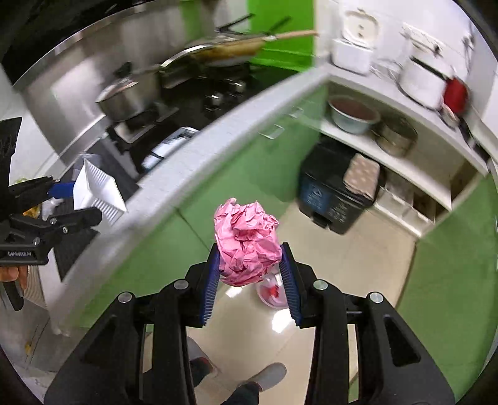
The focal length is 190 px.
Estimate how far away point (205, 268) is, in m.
0.092
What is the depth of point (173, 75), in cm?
66.8
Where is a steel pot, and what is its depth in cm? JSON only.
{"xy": [135, 90], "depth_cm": 35.9}
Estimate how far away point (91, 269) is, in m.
0.256
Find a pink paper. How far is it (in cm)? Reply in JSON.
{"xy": [249, 248], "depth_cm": 11.3}
